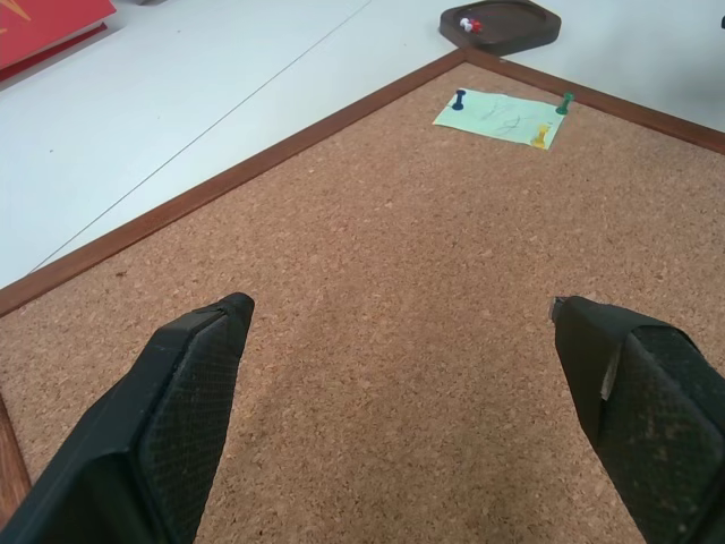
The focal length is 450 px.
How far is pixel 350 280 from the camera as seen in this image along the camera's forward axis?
0.685 feet

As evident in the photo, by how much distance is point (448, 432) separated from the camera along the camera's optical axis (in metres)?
0.159

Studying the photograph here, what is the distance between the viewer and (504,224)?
22.4 cm

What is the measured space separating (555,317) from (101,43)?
0.555m

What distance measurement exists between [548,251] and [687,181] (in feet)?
0.312

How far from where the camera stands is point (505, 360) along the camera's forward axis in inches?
6.90

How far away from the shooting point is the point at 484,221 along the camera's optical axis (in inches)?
8.93

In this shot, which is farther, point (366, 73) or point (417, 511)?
point (366, 73)

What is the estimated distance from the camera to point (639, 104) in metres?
0.281

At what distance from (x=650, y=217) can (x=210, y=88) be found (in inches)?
13.55

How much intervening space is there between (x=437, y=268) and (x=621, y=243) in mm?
88

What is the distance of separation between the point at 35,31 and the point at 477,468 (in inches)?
21.59

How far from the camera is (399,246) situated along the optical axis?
0.221 metres

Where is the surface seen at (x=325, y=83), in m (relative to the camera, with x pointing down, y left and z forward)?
(-0.158, 0.031, 0.367)

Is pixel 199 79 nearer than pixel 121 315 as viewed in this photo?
No

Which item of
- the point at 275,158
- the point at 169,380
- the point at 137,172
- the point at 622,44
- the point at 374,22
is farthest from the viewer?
the point at 374,22

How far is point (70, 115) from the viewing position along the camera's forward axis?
37.1 centimetres

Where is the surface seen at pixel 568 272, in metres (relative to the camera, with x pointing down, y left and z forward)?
(-0.001, -0.093, 0.201)

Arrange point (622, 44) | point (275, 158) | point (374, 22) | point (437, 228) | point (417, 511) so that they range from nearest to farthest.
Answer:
point (417, 511), point (437, 228), point (275, 158), point (622, 44), point (374, 22)

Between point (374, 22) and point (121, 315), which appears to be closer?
point (121, 315)

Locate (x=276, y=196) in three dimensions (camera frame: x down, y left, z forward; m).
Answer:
(-0.044, 0.049, 0.255)

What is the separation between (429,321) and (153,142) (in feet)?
0.858

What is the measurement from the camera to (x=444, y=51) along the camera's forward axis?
387mm
